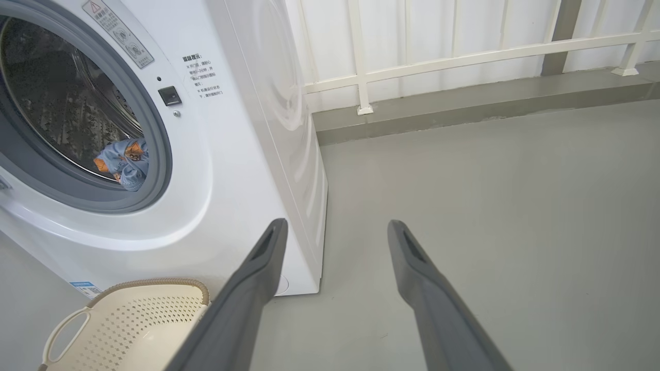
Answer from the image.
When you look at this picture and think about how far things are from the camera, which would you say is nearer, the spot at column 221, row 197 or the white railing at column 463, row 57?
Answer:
The spot at column 221, row 197
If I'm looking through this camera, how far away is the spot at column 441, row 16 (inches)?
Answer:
37.1 inches
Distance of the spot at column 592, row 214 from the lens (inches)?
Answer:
20.5 inches
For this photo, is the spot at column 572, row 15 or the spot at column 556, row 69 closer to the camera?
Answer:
The spot at column 572, row 15
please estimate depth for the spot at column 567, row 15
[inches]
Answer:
34.8 inches
